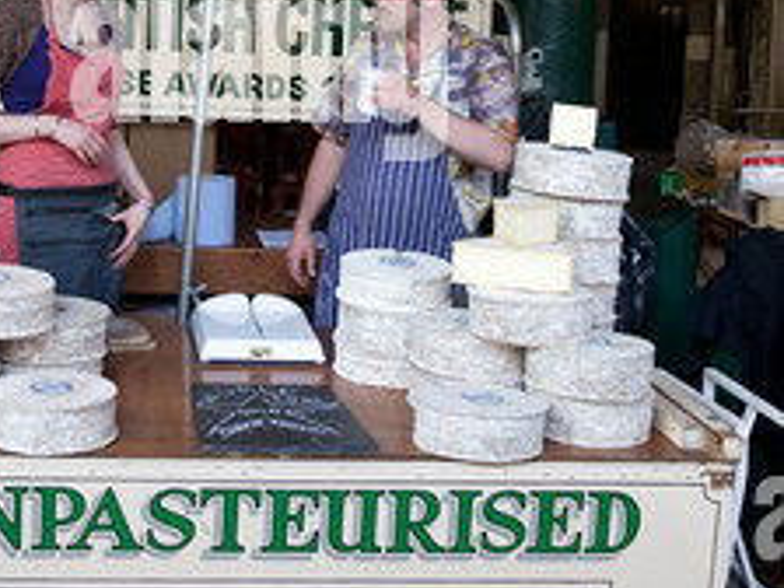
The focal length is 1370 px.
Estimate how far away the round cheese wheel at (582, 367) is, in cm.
279.1
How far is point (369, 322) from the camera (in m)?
3.088
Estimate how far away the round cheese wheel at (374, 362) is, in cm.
310.4
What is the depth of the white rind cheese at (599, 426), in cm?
280.3
